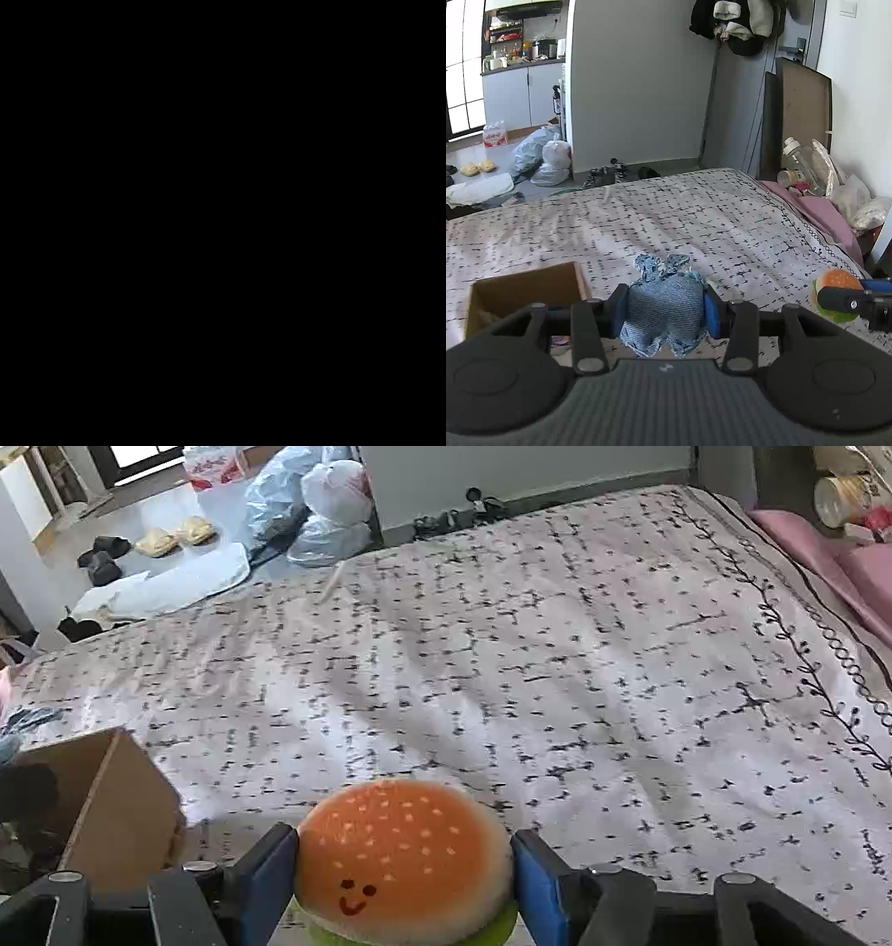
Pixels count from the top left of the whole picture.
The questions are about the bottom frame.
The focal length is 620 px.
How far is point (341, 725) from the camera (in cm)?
48.3
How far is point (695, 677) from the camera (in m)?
0.423
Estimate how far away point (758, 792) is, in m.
0.337
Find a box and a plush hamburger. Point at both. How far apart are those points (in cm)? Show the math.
Box: pixel (122, 808), depth: about 35.4 cm
Plush hamburger: pixel (404, 874), depth: about 11.5 cm
Difference across the image: about 18.0 cm
Depth difference = 35.4 - 11.5 = 23.9 cm
Total distance = sqrt(difference across the image^2 + depth difference^2) = sqrt(18.0^2 + 23.9^2) = 29.9 cm
